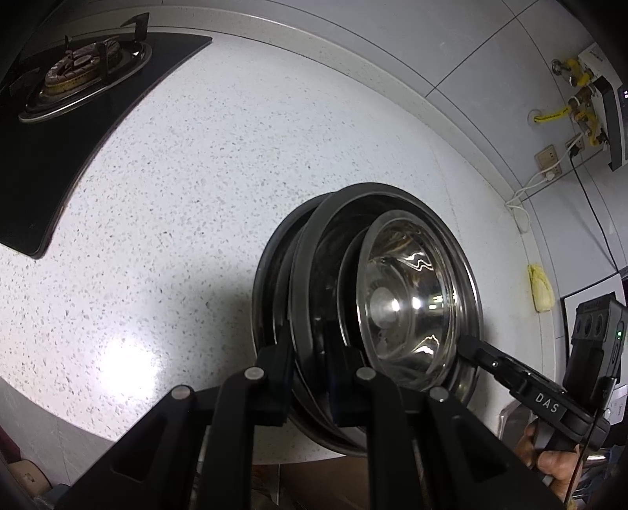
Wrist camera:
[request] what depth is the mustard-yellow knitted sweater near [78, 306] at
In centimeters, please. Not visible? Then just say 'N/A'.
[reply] N/A
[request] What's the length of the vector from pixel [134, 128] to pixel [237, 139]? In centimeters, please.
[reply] Approx. 9.9 cm.
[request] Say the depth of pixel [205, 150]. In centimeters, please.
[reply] Approx. 16.7 cm.
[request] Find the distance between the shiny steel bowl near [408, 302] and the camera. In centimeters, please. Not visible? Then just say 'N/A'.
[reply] Approx. 17.9 cm.
